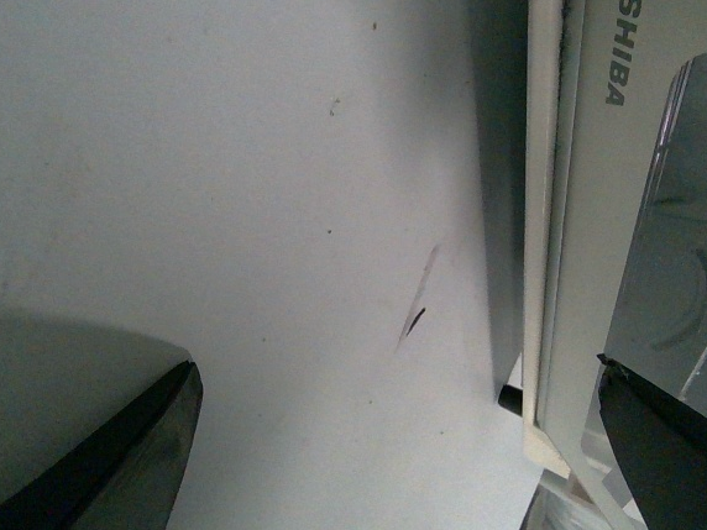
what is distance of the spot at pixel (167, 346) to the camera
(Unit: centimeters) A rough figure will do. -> Roughly 9 cm.
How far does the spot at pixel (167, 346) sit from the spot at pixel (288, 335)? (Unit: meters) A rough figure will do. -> Roughly 0.04 m.
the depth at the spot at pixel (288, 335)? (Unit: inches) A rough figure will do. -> Roughly 5 in.
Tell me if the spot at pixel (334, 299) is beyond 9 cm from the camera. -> Yep.
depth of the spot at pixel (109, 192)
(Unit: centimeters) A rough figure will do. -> Roughly 8 cm.
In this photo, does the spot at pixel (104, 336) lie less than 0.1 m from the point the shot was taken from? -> Yep.
